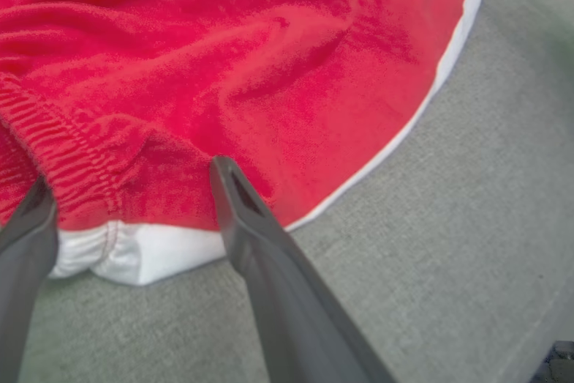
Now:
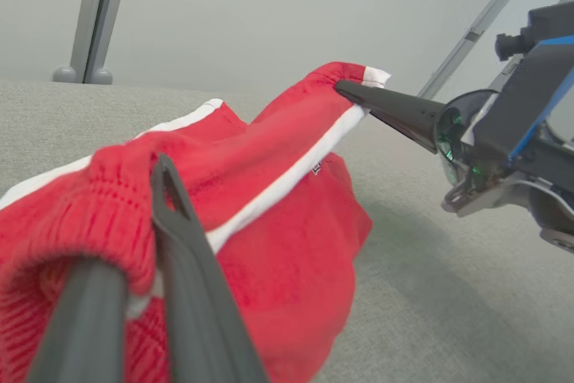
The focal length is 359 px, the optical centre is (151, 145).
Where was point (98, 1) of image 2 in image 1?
out of view
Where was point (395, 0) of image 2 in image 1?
out of view
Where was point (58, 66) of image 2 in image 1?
out of view
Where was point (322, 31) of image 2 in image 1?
out of view
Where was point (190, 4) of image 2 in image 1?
out of view
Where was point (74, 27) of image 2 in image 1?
out of view
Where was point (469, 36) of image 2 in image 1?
out of view
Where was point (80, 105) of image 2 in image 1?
out of view
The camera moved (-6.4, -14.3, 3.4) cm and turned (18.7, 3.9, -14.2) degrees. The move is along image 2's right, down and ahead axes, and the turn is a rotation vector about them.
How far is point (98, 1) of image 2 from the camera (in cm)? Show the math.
Same point in image 1: out of view, so can't triangulate
Estimated depth: about 56.6 cm
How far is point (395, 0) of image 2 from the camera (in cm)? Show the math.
Same point in image 1: out of view, so can't triangulate
Estimated depth: about 78.9 cm
